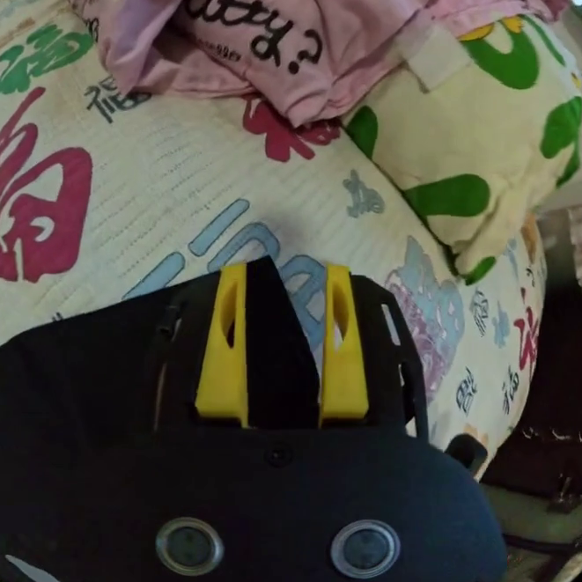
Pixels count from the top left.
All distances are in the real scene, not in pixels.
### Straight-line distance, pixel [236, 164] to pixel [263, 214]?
6.5 centimeters

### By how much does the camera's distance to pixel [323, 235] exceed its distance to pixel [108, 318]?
8.9 centimeters

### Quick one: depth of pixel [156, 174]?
20.7 centimeters

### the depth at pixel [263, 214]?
25.1 centimeters

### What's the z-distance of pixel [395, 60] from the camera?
19.3 centimeters

